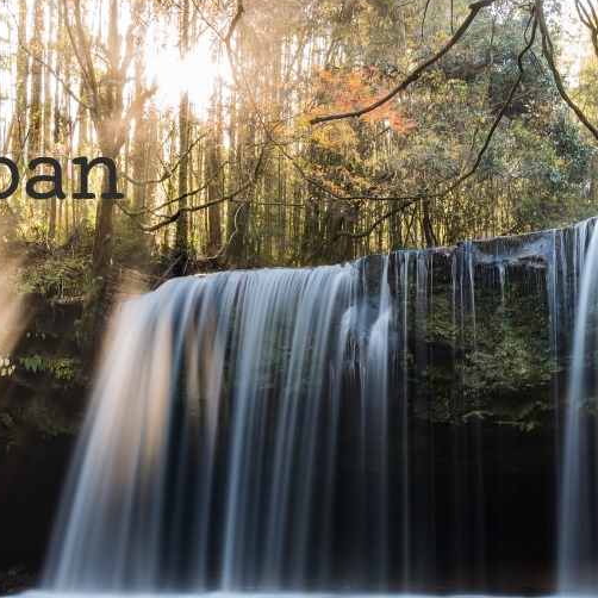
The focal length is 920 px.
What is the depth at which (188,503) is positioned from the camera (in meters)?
18.1

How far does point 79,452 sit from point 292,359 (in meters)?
4.78

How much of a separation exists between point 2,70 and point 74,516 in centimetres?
1036

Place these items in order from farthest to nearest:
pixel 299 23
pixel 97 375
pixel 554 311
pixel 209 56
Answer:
pixel 299 23 > pixel 97 375 > pixel 554 311 > pixel 209 56

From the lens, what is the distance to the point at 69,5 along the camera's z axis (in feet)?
69.7

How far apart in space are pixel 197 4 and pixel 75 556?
15.1 m

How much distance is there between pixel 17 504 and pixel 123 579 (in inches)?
117

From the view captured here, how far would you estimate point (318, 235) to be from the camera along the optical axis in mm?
23594

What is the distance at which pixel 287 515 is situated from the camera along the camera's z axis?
1710 centimetres

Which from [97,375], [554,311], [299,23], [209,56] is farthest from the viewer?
[299,23]

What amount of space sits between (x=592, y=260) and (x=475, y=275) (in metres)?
1.96

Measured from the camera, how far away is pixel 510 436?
1594 cm

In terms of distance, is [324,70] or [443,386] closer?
[443,386]

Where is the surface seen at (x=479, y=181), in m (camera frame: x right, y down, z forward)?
(4.54, -2.93, 23.32)

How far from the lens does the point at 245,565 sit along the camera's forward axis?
55.3 feet

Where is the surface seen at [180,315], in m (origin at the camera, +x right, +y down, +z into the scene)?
(-2.37, 0.33, 18.42)

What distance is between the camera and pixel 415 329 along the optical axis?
16.3 m

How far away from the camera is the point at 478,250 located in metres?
16.2

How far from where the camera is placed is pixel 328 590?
16783mm

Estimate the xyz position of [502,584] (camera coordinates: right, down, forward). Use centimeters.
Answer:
(376, 527, 1659)

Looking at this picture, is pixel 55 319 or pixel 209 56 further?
pixel 55 319

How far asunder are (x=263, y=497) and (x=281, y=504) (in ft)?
1.20
